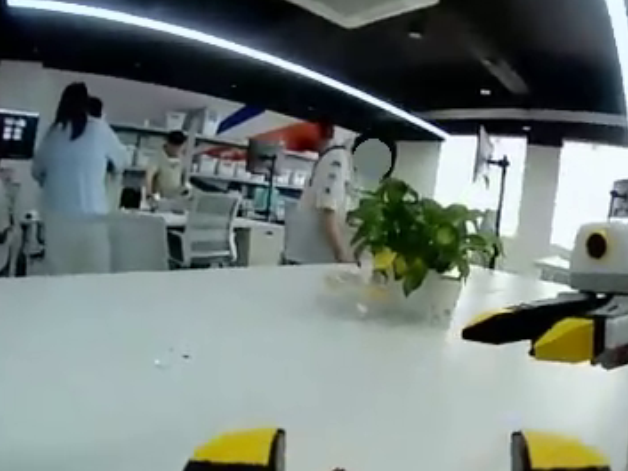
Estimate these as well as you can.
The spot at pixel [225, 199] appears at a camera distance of 304 cm.
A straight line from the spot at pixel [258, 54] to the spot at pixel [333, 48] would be 91 cm long.
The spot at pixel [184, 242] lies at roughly 289 cm from the camera.
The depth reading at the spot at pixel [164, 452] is 31 cm.
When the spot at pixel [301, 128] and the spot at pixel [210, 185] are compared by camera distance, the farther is the spot at pixel [301, 128].
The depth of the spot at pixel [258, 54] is 411 cm.
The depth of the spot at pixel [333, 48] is 422 cm.
